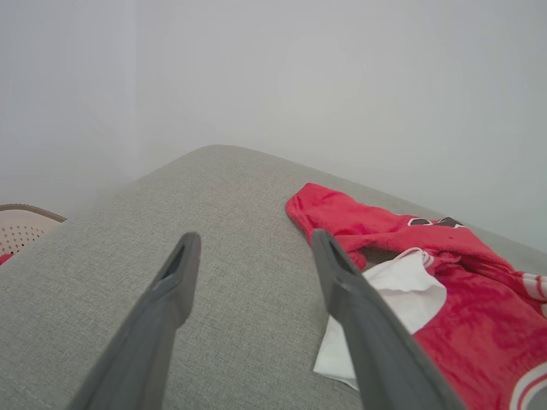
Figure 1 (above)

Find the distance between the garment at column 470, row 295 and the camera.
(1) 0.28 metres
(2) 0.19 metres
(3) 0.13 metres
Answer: (1) 0.28 metres
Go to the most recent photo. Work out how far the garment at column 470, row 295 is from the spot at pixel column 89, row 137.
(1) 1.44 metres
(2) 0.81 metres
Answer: (2) 0.81 metres
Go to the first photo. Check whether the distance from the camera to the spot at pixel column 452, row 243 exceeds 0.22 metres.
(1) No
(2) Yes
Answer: (2) Yes
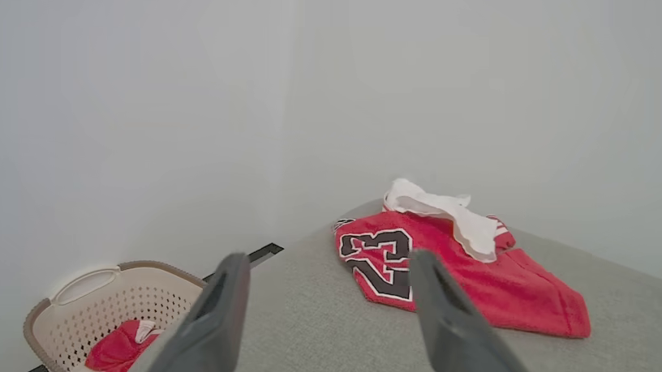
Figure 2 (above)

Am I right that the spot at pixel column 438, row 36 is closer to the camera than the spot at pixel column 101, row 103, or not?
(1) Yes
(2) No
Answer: (2) No
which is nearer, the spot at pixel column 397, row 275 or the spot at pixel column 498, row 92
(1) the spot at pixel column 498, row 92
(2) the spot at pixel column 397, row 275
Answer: (2) the spot at pixel column 397, row 275
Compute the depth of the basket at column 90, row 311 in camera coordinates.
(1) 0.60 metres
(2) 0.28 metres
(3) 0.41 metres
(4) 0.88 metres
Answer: (1) 0.60 metres
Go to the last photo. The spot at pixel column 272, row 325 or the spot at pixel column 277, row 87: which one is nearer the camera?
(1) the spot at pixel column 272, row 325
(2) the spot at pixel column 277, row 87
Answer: (1) the spot at pixel column 272, row 325
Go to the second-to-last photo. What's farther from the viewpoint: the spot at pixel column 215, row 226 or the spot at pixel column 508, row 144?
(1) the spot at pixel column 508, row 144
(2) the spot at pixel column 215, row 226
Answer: (1) the spot at pixel column 508, row 144
